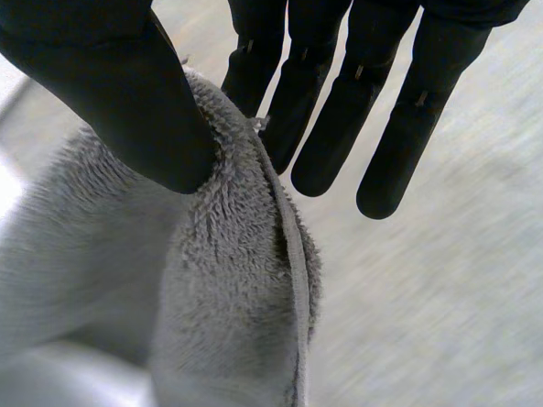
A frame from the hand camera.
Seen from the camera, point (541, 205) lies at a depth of 0.489 meters.
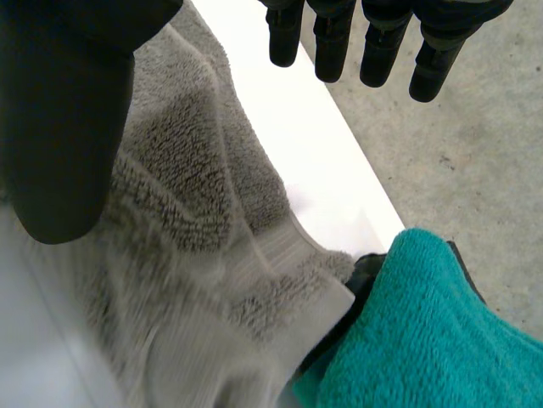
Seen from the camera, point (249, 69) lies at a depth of 0.352 meters.
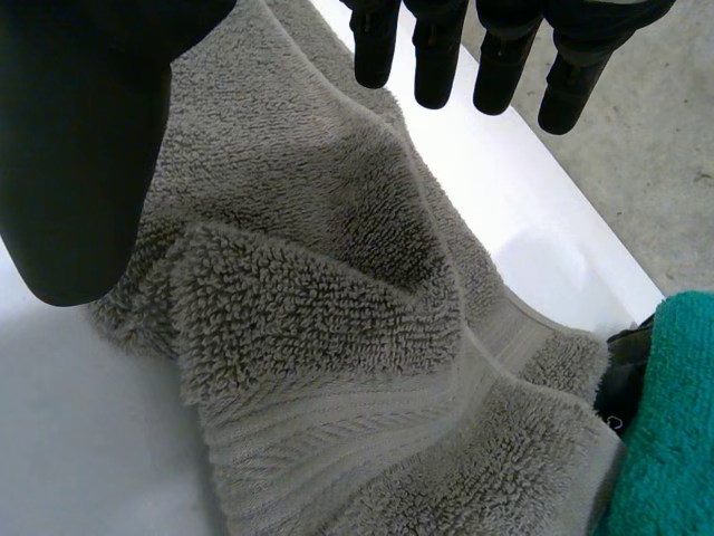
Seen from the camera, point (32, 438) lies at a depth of 0.104 meters.
